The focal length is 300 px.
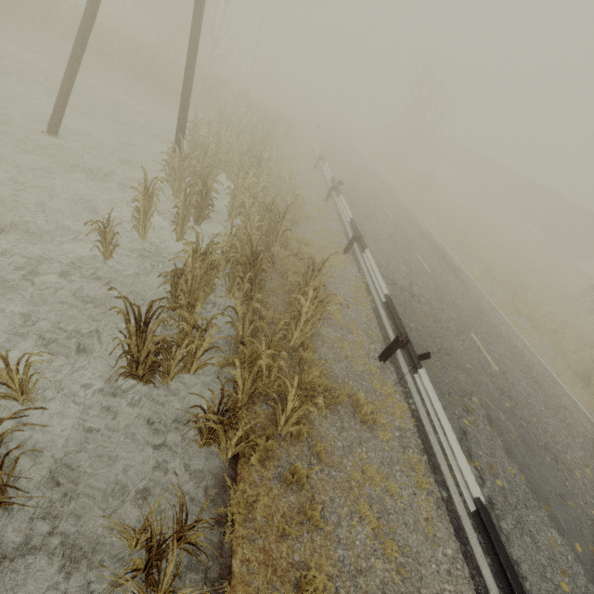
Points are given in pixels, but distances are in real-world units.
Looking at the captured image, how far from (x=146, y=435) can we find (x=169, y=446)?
385 mm

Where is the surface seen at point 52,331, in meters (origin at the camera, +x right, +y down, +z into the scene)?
(-4.16, 0.59, 5.05)

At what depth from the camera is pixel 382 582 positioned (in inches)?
158

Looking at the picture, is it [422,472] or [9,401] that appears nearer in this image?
[9,401]

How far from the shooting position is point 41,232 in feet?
21.5

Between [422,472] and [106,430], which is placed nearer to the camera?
[106,430]

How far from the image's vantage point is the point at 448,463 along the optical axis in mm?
5727

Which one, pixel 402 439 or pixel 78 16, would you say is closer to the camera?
pixel 402 439

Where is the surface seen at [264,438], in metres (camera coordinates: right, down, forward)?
(-0.50, 2.23, 4.68)

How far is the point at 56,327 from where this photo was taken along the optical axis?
16.8ft

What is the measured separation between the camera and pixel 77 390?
4.55 meters

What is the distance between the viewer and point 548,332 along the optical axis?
14594 millimetres

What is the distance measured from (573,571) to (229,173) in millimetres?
13928

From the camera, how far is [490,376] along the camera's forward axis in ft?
28.0

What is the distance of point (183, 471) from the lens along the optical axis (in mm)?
4320

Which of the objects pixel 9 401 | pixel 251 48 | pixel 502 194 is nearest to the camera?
pixel 9 401

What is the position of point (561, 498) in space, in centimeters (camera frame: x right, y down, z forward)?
(545, 416, 612)

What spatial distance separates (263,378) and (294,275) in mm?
3604

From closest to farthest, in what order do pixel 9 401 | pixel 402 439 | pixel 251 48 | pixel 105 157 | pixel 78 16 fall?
pixel 9 401, pixel 402 439, pixel 105 157, pixel 78 16, pixel 251 48

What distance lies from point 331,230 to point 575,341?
551 inches
